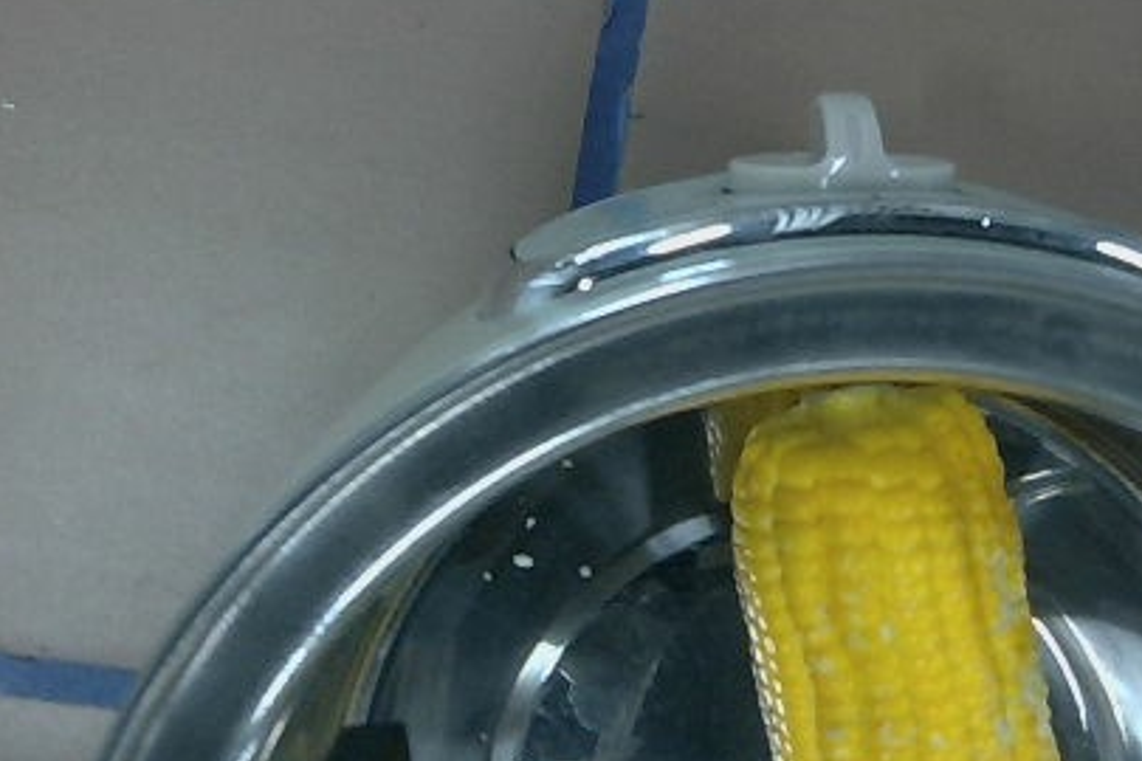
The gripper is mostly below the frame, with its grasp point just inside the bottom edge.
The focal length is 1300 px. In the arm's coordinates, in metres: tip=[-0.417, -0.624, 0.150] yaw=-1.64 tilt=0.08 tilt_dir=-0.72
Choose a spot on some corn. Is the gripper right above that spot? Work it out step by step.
Corn: pixel (875, 522)
Where the gripper would land: (756, 607)
Error right in the image: about 0.020 m
Error up in the image: about 0.015 m
Image right, in the arm's axes = (cos(yaw), sin(yaw)) = (cos(-1.64), sin(-1.64)) = (-0.069, -0.998)
Image up, in the arm's axes = (-sin(yaw), cos(yaw)) = (0.998, -0.069)
Move = error right * image right + error up * image up = 0.020 * (-0.069, -0.998) + 0.015 * (0.998, -0.069) = (0.014, -0.021) m
Goal = tip + move = (-0.417, -0.624) + (0.014, -0.021) = (-0.403, -0.645) m
Distance to move = sqrt(0.014^2 + (-0.021)^2) = 0.025 m
Lined up (within 0.02 m)? 0.025 >= 0.02, so no
